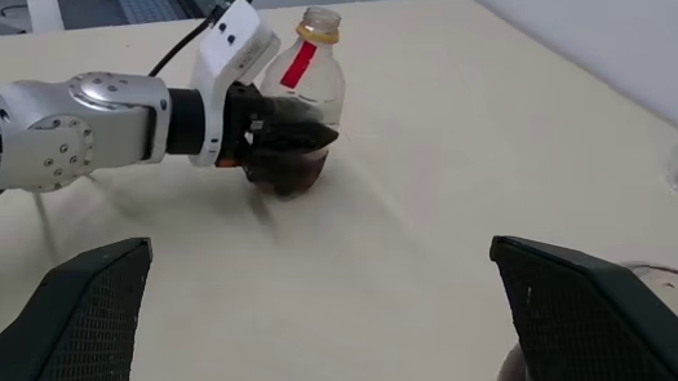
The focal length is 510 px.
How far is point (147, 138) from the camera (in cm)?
34.2
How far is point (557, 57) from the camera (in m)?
0.699
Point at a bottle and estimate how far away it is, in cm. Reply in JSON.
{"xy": [302, 103], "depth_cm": 38.2}
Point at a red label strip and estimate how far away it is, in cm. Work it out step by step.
Location: (300, 65)
Opposite edges: (286, 87), (311, 43)
Size in the image = √((311 - 286)² + (87 - 43)²) = 51 px
Physical size ≈ 3.6 cm
Distance from the camera = focal length · physical size / size in the image = 510 · 3.6 / 51 = 36.0 cm
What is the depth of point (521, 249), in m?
0.094
